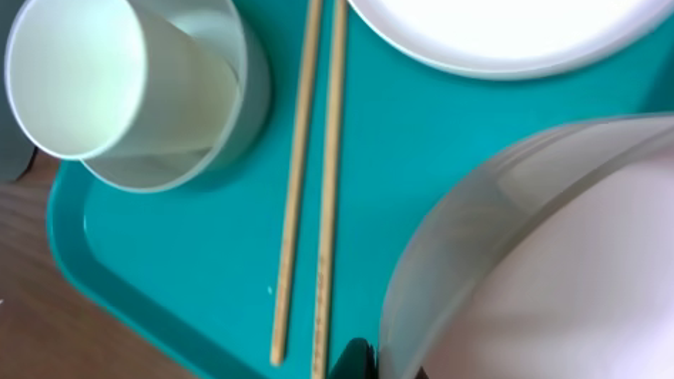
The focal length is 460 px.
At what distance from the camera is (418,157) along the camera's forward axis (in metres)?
0.238

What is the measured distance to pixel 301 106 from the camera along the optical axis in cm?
25.7

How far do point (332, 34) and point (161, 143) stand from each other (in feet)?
0.347

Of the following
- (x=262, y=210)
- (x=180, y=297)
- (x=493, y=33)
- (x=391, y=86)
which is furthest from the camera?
(x=180, y=297)

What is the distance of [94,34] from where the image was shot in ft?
0.654

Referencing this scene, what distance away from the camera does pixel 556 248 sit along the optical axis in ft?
0.391

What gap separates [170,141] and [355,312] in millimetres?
128

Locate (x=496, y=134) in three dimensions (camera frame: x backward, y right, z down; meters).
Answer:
(-0.223, 0.079, -0.027)

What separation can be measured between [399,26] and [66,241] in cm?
25.0

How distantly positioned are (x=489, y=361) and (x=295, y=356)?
15.7cm

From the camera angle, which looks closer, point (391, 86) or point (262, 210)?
point (391, 86)

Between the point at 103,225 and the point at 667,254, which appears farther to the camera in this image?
the point at 103,225

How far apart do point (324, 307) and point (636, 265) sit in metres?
0.167

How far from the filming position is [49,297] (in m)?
0.336

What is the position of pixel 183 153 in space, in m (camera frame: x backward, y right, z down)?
(-0.246, -0.079, -0.019)

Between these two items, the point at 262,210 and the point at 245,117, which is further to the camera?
the point at 262,210

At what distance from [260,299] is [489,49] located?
0.604 feet

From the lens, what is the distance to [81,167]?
1.026ft

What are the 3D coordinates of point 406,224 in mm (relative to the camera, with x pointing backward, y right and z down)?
(-239, 37, 18)

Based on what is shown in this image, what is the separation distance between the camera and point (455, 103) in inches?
9.08

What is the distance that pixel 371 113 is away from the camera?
0.247 m

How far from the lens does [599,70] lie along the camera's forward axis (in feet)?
0.674

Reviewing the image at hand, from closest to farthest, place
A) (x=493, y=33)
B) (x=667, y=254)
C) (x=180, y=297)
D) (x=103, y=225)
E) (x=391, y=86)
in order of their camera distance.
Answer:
(x=667, y=254) < (x=493, y=33) < (x=391, y=86) < (x=180, y=297) < (x=103, y=225)
